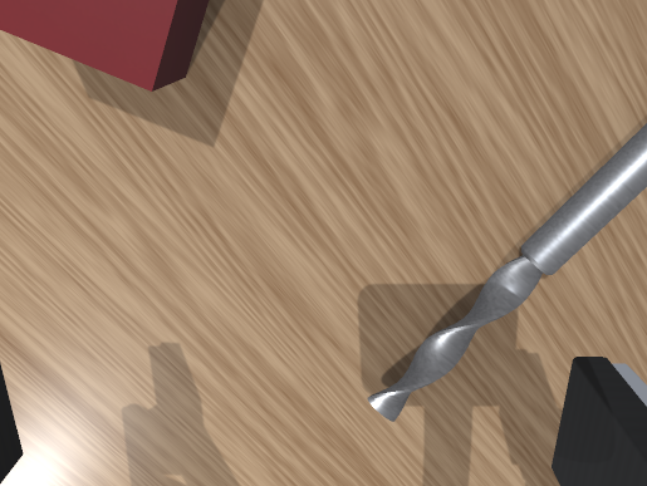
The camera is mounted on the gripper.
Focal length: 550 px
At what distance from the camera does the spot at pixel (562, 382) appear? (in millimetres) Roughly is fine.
Close to 180mm.
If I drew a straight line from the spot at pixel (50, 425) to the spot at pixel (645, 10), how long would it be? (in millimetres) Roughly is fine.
I'd say 213mm.
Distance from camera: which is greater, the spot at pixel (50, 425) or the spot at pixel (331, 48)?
the spot at pixel (50, 425)
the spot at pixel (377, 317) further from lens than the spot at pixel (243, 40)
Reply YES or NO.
YES
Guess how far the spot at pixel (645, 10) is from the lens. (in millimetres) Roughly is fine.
Looks like 139mm.
